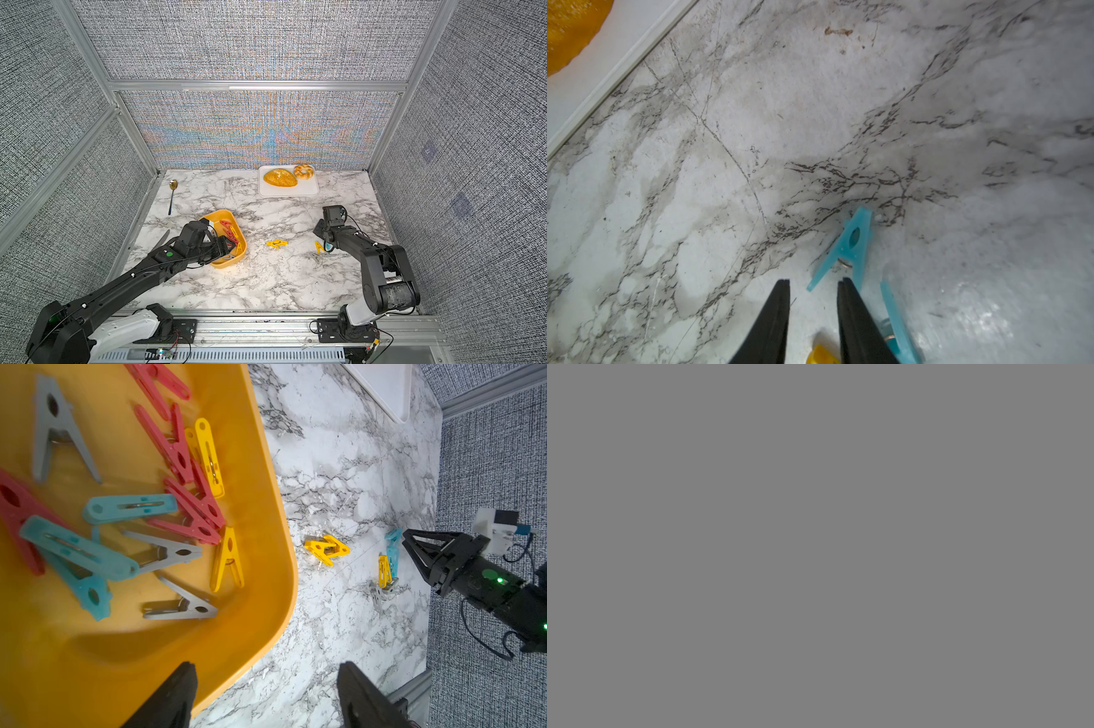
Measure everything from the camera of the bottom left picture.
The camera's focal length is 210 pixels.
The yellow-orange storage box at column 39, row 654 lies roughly 0.12 m from the fingertips.
